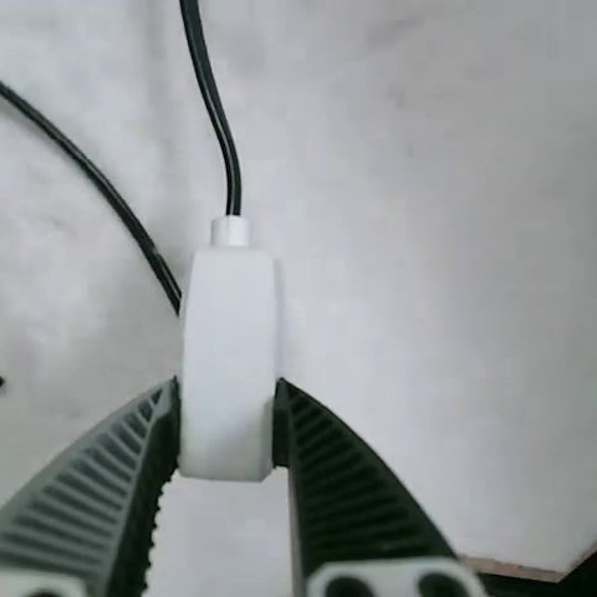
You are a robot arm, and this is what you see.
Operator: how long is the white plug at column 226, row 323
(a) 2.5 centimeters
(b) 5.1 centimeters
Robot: b
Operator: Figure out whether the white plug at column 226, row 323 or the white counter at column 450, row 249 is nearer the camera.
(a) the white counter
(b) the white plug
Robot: b
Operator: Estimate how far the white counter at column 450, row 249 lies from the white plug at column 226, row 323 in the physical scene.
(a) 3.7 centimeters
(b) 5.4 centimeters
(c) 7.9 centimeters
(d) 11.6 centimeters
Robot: c
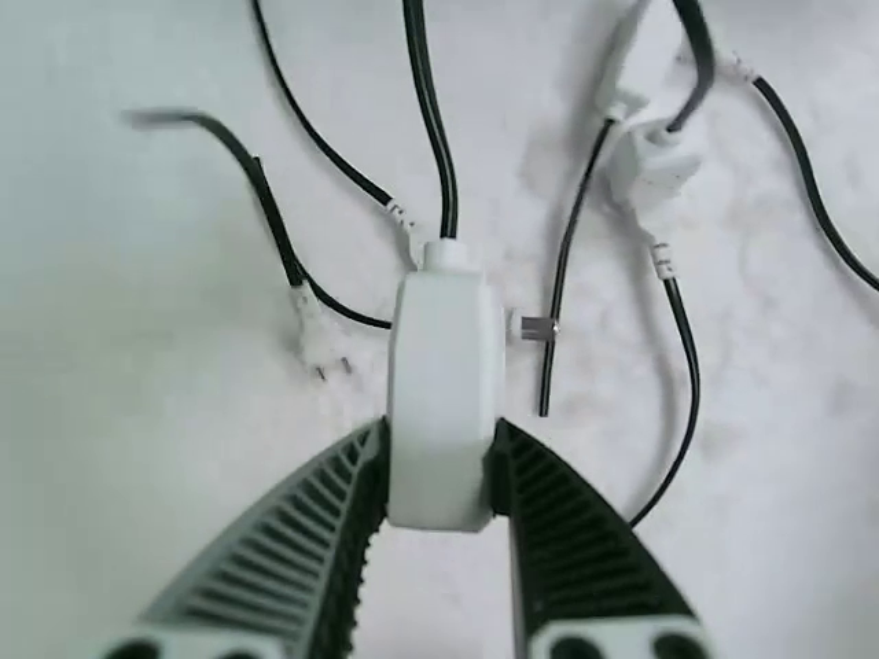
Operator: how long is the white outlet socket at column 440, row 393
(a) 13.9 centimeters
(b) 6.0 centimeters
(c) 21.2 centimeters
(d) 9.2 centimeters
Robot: b
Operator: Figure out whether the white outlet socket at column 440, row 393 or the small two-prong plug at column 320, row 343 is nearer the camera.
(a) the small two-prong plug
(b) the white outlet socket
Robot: b
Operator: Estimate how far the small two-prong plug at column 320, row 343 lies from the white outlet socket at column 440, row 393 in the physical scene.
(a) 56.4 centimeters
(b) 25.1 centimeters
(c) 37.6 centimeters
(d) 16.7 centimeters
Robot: d
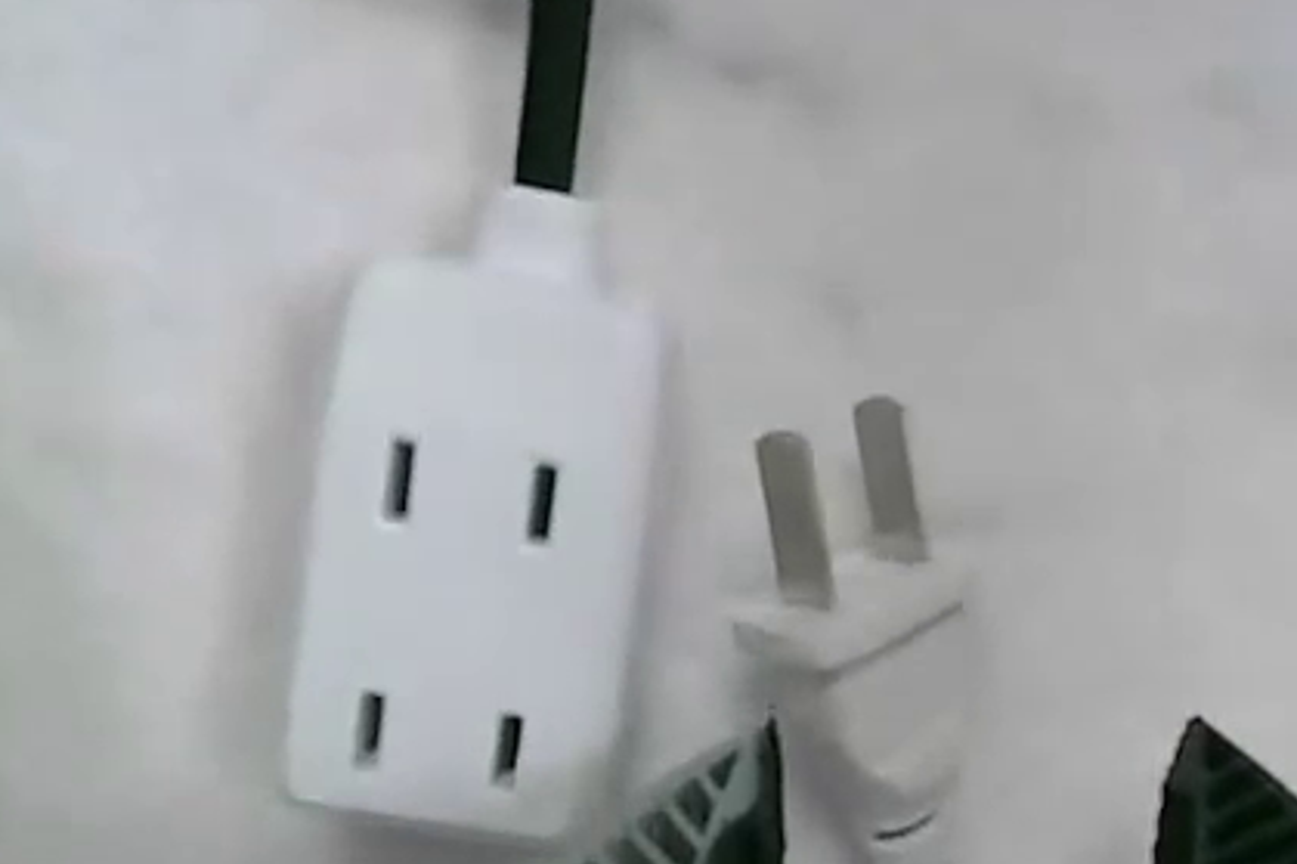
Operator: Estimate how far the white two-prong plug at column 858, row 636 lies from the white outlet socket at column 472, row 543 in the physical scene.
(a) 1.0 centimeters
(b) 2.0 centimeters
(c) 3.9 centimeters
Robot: c
